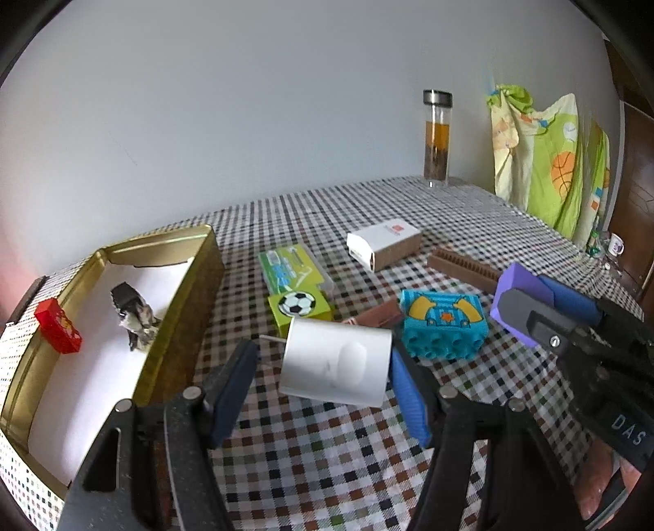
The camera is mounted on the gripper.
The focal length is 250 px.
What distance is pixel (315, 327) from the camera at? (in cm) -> ~10.8 centimeters
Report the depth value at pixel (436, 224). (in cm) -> ~32.4 centimeters
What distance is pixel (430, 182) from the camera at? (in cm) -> ~47.0 centimeters
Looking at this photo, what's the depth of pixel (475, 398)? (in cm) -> ~12.9 centimeters
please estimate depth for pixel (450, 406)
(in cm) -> ~6.6 centimeters
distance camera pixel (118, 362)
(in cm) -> ~15.7 centimeters
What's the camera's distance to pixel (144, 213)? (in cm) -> ~38.6 centimeters
